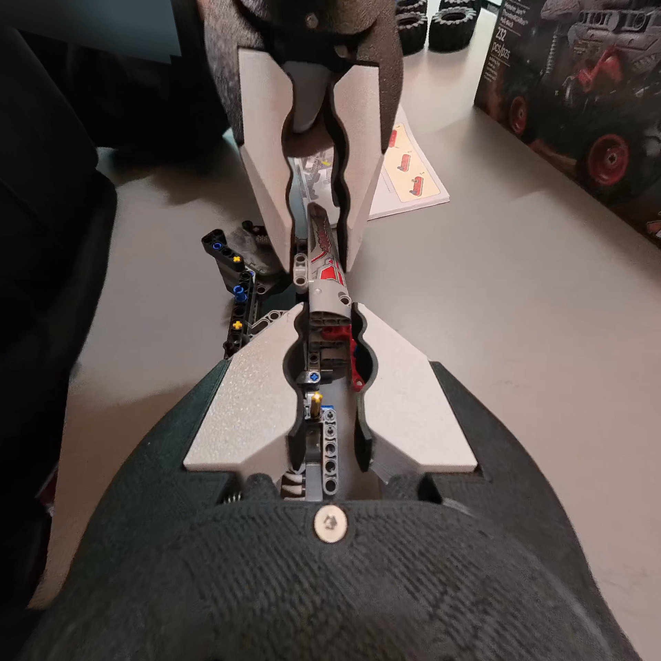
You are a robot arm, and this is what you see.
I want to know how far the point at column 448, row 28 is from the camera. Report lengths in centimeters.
The point at column 448, row 28 sits about 34.4 cm away.
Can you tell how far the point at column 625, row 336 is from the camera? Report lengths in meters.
0.172 m, roughly.
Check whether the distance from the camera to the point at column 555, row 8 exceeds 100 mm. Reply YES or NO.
YES.
